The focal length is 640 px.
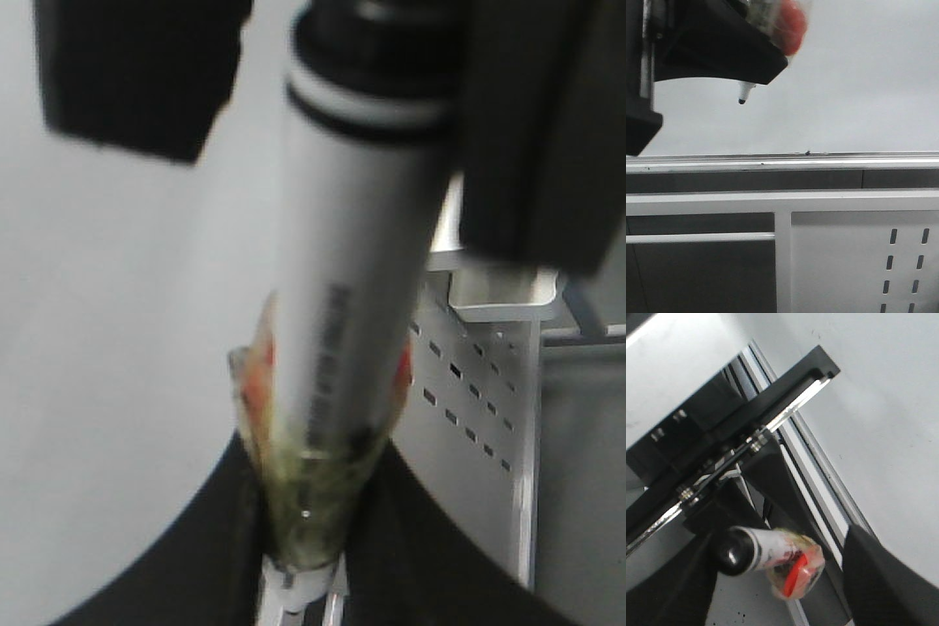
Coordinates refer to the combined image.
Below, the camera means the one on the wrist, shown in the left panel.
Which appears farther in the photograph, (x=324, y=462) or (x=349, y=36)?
(x=324, y=462)

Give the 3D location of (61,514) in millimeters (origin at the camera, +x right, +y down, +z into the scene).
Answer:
(-85, 68, 223)

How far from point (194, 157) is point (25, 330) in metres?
0.150

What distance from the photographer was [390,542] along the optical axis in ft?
0.259

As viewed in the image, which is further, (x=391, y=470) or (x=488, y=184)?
(x=391, y=470)

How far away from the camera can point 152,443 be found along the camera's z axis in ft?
0.841

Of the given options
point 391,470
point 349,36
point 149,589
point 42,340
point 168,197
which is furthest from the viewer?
point 168,197

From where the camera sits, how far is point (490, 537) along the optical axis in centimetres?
55.7

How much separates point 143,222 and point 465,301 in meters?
0.338

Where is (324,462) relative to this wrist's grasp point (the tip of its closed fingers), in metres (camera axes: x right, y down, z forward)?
(0.002, -0.009, -0.034)

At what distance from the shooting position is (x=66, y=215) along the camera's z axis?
23.2 cm

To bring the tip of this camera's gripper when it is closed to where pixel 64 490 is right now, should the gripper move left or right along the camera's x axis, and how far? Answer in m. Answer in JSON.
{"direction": "left", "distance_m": 0.084}

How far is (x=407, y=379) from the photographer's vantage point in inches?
3.47

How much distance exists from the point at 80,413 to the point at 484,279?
39.0 cm

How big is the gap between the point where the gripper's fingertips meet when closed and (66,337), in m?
0.142

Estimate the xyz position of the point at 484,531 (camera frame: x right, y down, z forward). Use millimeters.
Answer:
(143, 182, 548)

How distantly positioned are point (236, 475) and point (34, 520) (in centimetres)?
15.3

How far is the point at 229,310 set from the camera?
0.300m

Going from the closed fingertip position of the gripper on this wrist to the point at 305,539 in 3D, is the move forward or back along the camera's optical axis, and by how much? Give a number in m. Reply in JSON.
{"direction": "back", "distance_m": 0.019}

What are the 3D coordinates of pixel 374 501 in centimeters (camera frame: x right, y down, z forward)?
(0.8, 2.6, 8.9)

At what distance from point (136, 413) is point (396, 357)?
0.196 m

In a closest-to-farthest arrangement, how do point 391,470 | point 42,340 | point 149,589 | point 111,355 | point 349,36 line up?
point 349,36 → point 149,589 → point 391,470 → point 42,340 → point 111,355

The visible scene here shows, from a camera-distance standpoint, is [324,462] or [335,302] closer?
[335,302]

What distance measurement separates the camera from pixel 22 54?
22.4 centimetres

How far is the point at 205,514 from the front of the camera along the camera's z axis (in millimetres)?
82

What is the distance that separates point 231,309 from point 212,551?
0.230 meters

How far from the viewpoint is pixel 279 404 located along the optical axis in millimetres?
81
